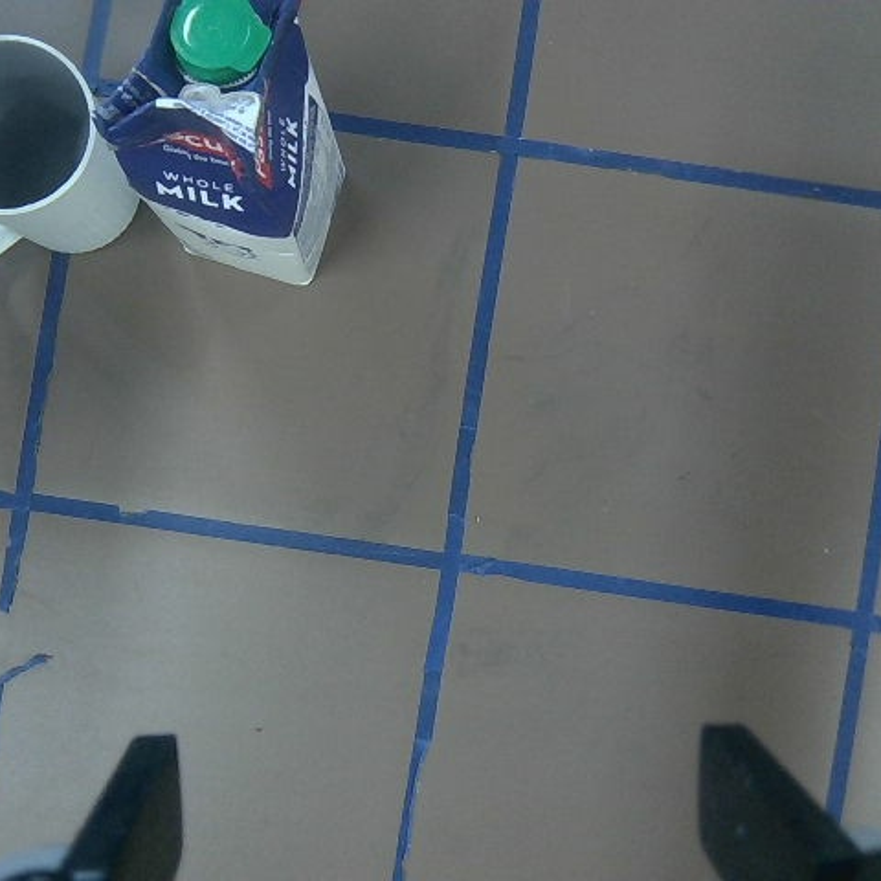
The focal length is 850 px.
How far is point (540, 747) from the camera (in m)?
0.485
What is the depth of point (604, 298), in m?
0.484
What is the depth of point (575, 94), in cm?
48.4
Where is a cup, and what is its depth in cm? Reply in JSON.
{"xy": [10, 147], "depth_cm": 46.1}
